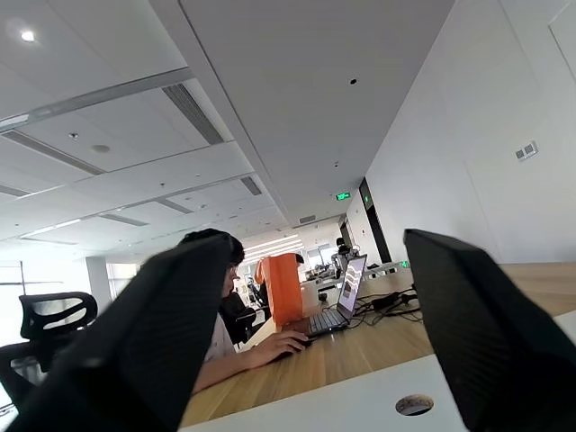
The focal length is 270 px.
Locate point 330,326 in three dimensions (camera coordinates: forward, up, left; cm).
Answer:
(90.0, -31.5, -11.1)

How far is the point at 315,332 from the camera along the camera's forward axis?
2.874 ft

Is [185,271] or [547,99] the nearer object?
[185,271]

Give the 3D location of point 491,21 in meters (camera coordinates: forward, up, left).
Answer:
(1.299, 1.017, -0.942)

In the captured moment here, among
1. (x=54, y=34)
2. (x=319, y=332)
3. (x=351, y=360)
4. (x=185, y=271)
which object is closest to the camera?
(x=185, y=271)

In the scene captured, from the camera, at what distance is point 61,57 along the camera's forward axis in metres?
1.308

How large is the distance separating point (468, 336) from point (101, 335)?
0.077 metres

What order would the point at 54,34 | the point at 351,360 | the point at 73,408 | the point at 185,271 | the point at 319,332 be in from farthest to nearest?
the point at 54,34 > the point at 319,332 > the point at 351,360 > the point at 185,271 > the point at 73,408

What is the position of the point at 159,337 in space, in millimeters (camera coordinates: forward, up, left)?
(59, -23, 30)

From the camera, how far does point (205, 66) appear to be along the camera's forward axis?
1433mm

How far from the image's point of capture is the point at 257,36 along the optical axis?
53.11 inches

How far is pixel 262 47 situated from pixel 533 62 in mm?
1247

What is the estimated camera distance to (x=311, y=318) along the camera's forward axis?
3.535 ft

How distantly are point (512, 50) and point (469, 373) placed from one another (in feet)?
5.700

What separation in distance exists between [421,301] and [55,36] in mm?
1839

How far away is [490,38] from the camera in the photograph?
133.8 centimetres

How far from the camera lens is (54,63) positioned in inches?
52.28

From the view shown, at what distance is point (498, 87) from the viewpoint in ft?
4.461

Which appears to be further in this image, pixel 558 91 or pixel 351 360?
pixel 558 91

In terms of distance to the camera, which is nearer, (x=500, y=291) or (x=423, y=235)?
(x=500, y=291)

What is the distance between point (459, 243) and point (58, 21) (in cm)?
179.0

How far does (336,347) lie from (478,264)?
2.423ft

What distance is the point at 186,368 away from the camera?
67 mm
